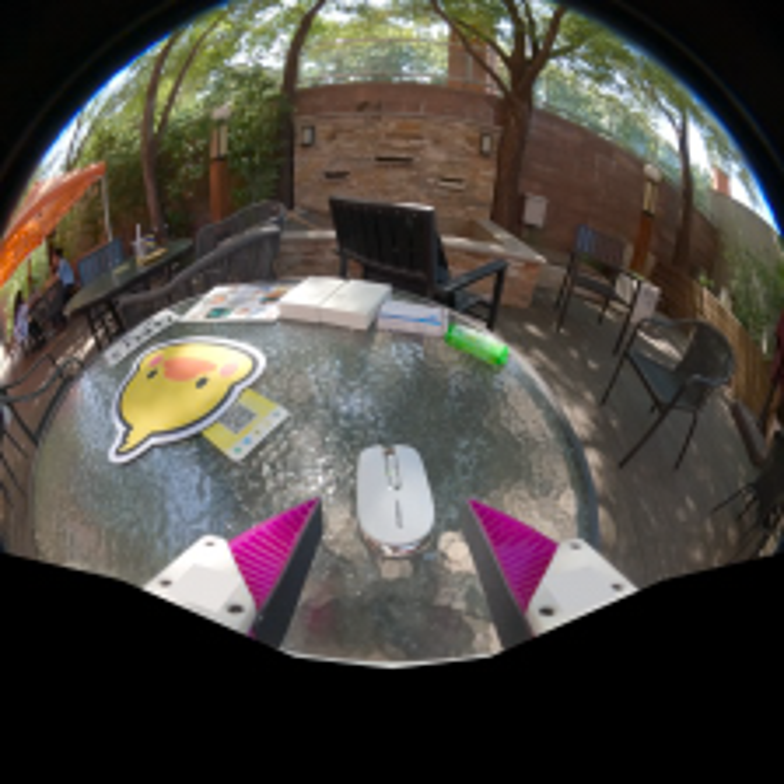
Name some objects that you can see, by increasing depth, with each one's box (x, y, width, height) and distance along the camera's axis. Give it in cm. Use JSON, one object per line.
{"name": "white computer mouse", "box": [357, 444, 77, 112], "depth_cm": 23.1}
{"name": "yellow card", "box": [203, 388, 84, 74], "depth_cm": 28.6}
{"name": "yellow duck mouse pad", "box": [108, 336, 158, 126], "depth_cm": 31.8}
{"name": "green bottle", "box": [444, 326, 64, 38], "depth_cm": 41.3}
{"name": "white box", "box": [318, 280, 74, 49], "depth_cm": 44.4}
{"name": "white box", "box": [378, 301, 70, 35], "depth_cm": 44.5}
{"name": "white box", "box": [280, 276, 66, 46], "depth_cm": 44.5}
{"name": "black outdoor chair", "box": [116, 224, 164, 105], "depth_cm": 77.4}
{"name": "black outdoor chair", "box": [329, 196, 179, 133], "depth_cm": 89.4}
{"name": "black outdoor chair", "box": [196, 200, 91, 59], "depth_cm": 164.0}
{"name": "black outdoor chair", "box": [553, 224, 87, 130], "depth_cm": 316.5}

